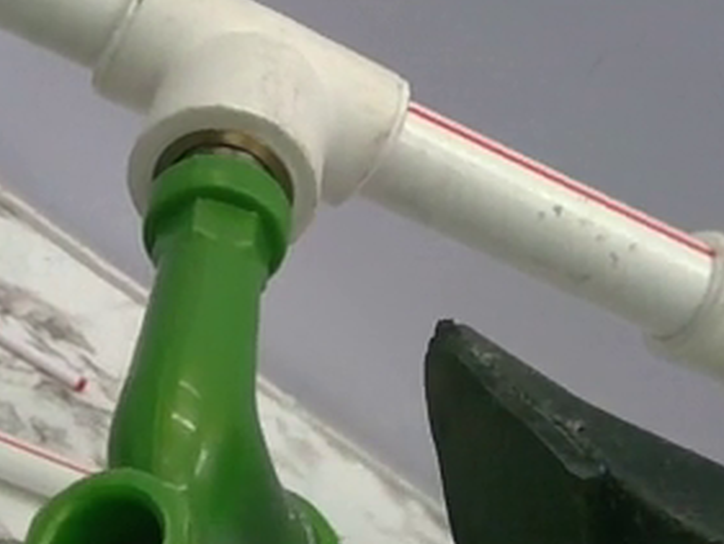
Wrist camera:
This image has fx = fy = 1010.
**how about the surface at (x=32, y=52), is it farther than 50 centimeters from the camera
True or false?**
True.

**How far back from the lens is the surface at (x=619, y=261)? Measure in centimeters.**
About 24.2 centimeters.

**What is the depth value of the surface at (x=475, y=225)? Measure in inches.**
About 9.2 inches.

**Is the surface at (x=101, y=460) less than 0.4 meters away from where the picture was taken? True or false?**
False.

